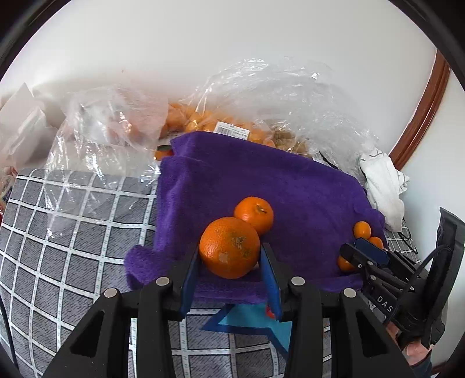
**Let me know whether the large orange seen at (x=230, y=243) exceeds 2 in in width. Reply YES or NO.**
NO

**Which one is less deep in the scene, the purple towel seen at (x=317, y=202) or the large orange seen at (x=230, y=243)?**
large orange

